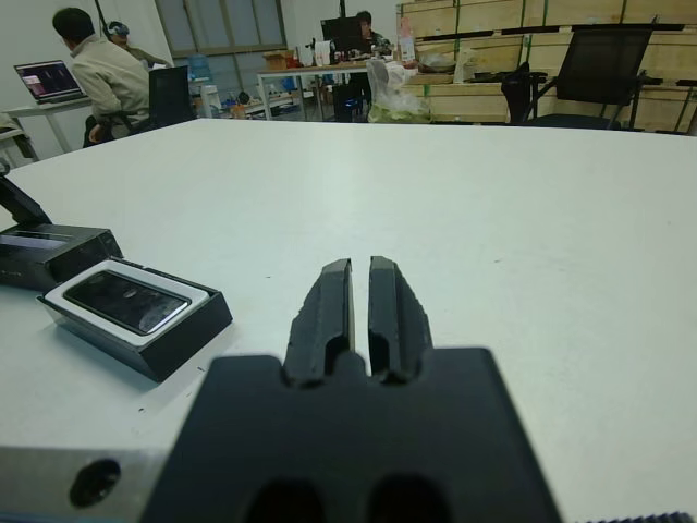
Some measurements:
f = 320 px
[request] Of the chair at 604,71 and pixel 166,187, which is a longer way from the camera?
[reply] The chair at 604,71.
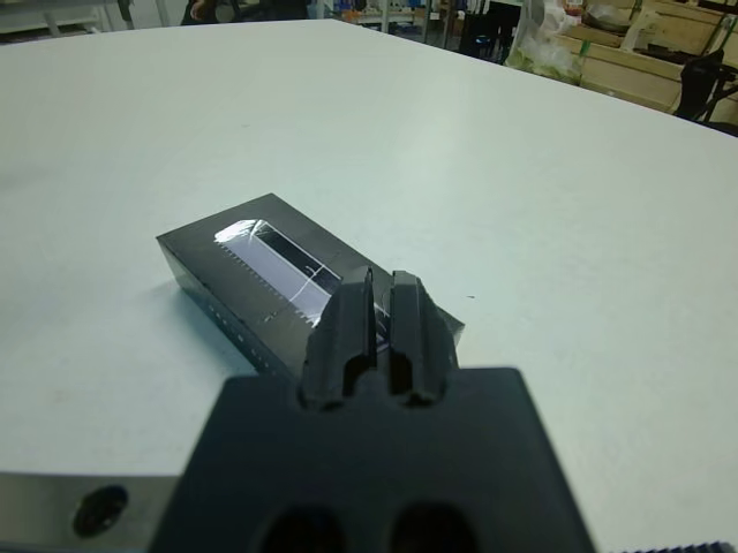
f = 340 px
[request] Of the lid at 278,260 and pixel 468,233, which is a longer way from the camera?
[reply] Pixel 468,233.
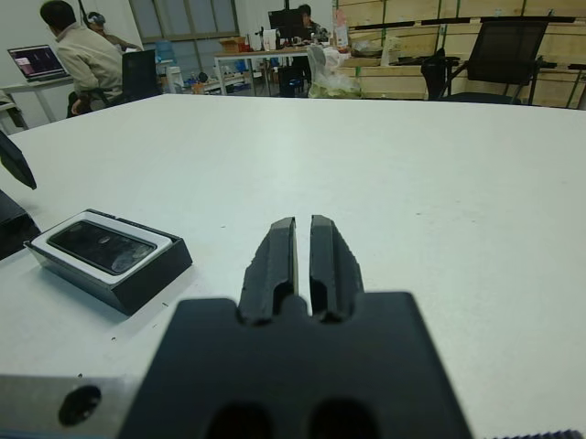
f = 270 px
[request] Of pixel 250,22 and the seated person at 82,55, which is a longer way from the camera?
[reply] Pixel 250,22.
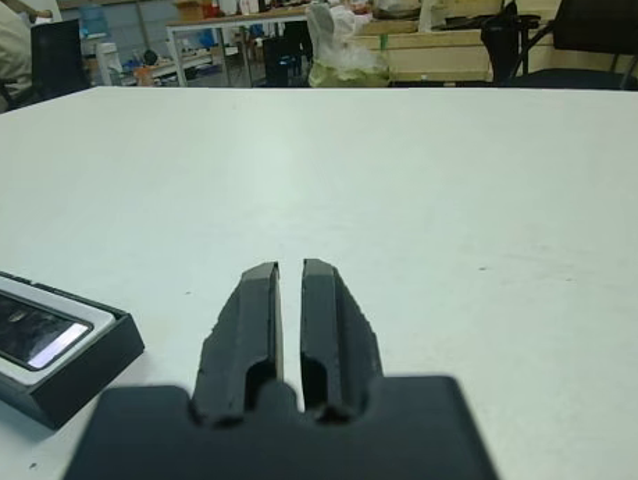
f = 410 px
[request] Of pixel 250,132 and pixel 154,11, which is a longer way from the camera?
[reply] Pixel 154,11.
